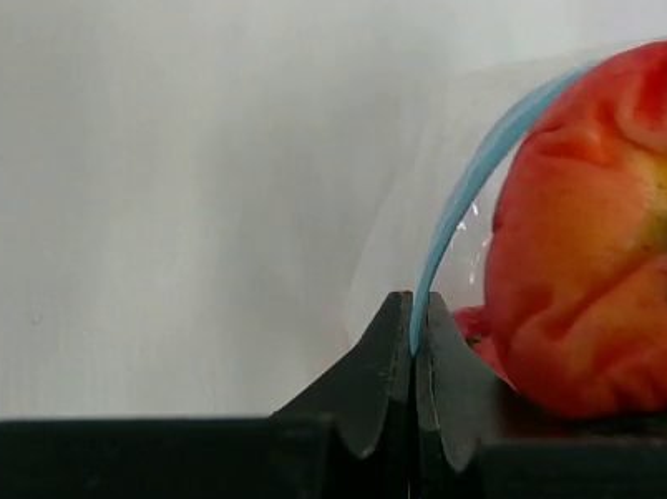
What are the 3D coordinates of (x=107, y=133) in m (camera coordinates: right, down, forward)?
(-0.075, -0.039, 0.224)

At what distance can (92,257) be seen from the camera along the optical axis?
218mm

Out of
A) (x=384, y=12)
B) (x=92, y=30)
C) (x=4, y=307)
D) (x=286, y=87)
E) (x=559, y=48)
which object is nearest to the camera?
(x=4, y=307)

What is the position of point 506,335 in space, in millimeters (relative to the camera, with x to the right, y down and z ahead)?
(24, 12, 88)

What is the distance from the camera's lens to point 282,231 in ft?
0.816

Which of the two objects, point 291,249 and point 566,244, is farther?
point 291,249

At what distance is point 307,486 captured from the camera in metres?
0.035

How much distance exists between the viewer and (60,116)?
21.8cm

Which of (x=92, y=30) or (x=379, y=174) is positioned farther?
(x=379, y=174)

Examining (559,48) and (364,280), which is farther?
(559,48)

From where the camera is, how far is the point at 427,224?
0.919ft

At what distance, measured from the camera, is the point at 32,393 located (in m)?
0.206

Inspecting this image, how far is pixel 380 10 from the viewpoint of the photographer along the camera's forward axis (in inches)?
11.09

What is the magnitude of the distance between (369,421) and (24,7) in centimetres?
19.8

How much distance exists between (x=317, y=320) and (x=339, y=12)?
0.129 metres

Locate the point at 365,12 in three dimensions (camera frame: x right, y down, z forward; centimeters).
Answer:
(1.4, -10.3, 27.8)

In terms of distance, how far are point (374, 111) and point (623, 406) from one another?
21.5 cm

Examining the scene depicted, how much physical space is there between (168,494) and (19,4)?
223 millimetres

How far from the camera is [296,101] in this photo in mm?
258

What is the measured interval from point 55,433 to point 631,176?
7.1 centimetres

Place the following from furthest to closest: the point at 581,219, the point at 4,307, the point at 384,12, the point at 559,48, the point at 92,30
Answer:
the point at 559,48
the point at 384,12
the point at 92,30
the point at 4,307
the point at 581,219

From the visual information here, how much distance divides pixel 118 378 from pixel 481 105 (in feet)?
0.645

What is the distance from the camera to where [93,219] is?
21.9cm
